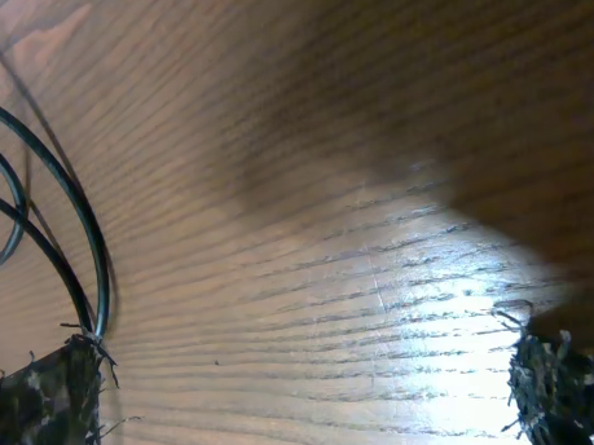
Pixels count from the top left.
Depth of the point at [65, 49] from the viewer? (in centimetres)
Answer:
Looks like 15.0 centimetres.
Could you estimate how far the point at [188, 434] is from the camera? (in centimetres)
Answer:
Roughly 17.7 centimetres from the viewpoint.
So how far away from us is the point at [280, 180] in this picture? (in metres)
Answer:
It's roughly 0.117 metres from the lens.
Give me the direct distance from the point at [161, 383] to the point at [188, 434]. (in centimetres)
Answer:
Approximately 2.4 centimetres.
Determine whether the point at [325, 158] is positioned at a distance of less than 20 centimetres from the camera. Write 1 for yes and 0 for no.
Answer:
1
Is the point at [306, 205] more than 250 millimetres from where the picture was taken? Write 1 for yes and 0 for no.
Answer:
0
